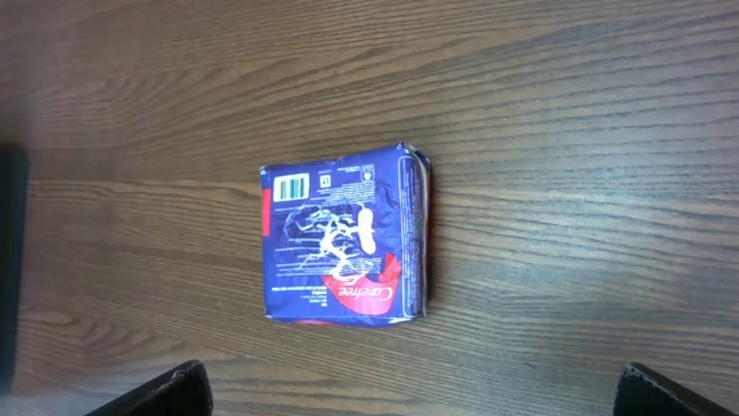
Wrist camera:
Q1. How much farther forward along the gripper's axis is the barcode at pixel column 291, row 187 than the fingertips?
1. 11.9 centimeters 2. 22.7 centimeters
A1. 2

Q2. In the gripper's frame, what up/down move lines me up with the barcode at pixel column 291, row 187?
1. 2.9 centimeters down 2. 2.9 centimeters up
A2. 1

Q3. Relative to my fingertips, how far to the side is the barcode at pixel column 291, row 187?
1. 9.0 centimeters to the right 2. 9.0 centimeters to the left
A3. 2

